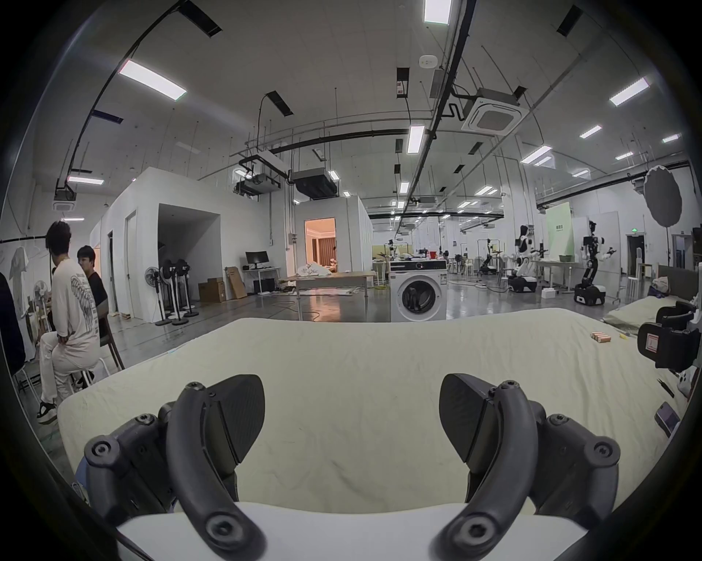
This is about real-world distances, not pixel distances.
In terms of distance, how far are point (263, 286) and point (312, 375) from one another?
19.015 feet

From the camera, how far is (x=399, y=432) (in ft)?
1.04

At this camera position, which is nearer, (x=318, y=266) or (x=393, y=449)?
(x=393, y=449)

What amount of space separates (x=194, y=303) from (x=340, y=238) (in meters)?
5.00

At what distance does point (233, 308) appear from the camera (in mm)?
3925

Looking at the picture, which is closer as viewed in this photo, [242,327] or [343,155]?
[242,327]

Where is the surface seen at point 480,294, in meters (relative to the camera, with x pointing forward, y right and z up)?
(4.155, 2.948, -0.300)

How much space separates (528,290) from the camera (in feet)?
11.95

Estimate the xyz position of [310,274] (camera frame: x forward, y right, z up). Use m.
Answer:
(2.256, -0.449, 0.069)

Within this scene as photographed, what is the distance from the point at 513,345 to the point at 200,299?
6.34 metres

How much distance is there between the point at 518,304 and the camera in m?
2.93

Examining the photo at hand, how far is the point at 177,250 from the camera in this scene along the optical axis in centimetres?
495.0

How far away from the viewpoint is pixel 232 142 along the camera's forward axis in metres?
5.23

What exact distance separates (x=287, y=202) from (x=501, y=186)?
7540 millimetres

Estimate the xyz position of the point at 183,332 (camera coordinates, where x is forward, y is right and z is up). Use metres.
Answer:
(2.357, -2.499, -0.765)

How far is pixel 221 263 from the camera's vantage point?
4.73 m

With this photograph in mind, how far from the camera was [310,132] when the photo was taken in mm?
5387

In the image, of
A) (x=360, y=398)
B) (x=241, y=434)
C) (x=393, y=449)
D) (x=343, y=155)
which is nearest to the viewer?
(x=241, y=434)

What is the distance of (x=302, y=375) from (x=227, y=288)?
17.643ft

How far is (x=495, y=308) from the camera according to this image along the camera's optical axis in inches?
113.53

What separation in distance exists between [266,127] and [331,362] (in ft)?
23.24

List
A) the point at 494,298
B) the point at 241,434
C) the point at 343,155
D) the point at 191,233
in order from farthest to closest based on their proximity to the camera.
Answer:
the point at 343,155 > the point at 191,233 > the point at 494,298 > the point at 241,434

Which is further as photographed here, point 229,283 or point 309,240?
point 309,240
